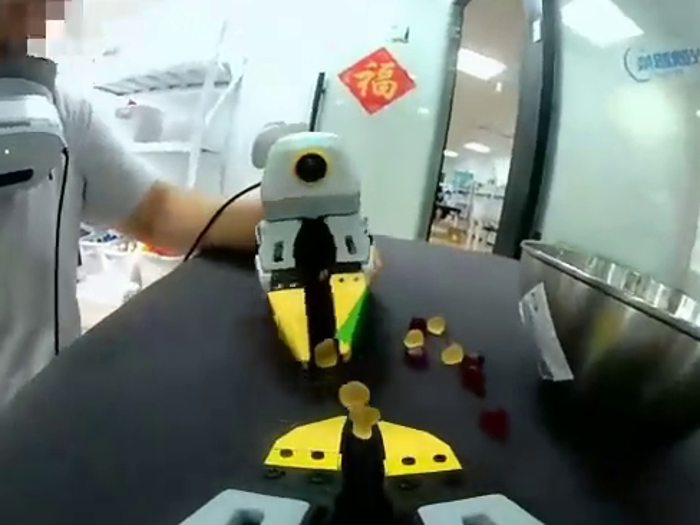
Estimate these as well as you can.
| camera distance difference point (507, 283) vs point (571, 438) | 32.0 cm |
| 3D distance between point (359, 346) and point (542, 124) | 84.9 cm |
| point (571, 438) to point (191, 108) dist | 230.8 cm |
| straight-line distance point (507, 283) to point (276, 52) | 197.1 cm |
| camera range to point (276, 52) | 159.6 cm |
| camera depth of point (359, 346) | 19.7 cm |
| point (207, 485) range from camera | 7.6 cm |
